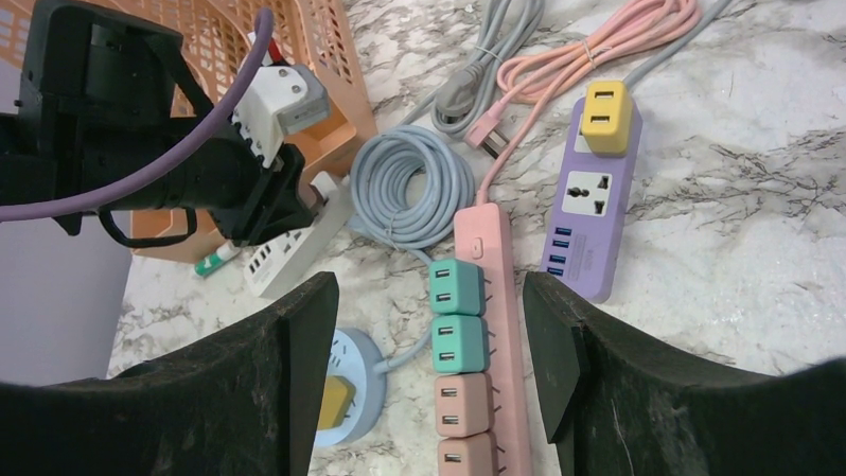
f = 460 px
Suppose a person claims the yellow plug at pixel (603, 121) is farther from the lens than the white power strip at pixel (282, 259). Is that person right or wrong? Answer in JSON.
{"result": "wrong"}

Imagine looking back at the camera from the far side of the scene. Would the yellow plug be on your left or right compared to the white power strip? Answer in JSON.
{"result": "left"}

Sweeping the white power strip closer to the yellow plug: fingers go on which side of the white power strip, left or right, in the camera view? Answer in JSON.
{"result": "left"}

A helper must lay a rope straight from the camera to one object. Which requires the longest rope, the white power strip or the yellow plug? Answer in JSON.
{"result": "the white power strip"}

